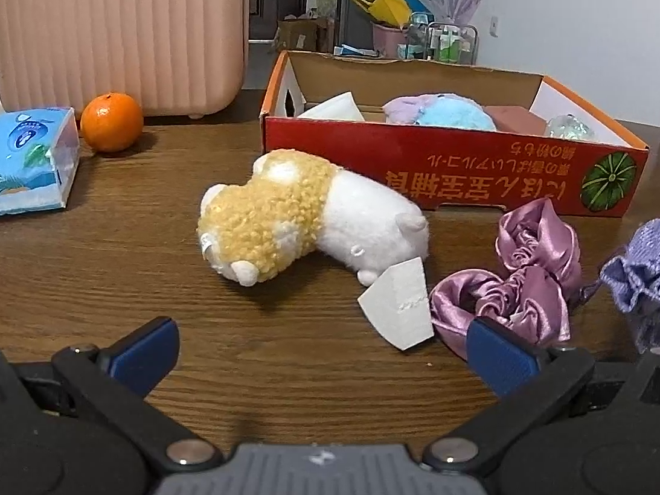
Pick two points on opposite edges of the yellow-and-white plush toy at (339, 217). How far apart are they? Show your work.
True span ≈ 12.3 cm
Opposite edges: (200, 217), (424, 217)
Span in pixels = 424 − 200 = 224 px
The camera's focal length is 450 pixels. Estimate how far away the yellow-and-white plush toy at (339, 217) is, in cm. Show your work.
Distance = focal length × true span / span in pixels = 450 × 12.3 / 224 = 24.7 cm
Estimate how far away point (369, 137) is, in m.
0.308
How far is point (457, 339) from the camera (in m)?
0.214
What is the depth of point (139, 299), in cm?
24.4
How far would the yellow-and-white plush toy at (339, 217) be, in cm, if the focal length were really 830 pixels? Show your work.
Distance = focal length × true span / span in pixels = 830 × 12.3 / 224 = 45.6 cm
